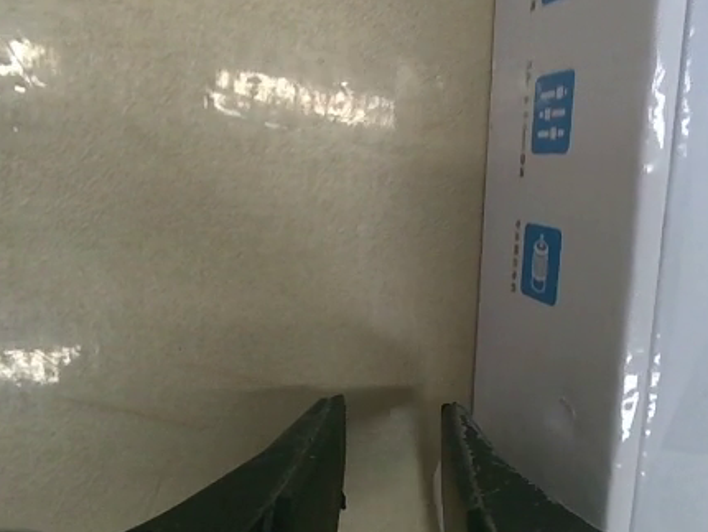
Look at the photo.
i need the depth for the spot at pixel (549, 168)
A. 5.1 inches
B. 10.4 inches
A
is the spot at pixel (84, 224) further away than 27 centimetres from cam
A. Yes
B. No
B
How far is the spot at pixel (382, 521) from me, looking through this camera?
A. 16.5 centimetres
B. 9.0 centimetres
A
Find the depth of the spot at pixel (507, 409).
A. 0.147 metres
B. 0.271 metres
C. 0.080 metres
A
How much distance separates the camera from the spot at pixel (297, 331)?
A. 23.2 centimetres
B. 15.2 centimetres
B
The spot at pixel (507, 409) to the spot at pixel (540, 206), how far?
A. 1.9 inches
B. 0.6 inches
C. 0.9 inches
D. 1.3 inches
A
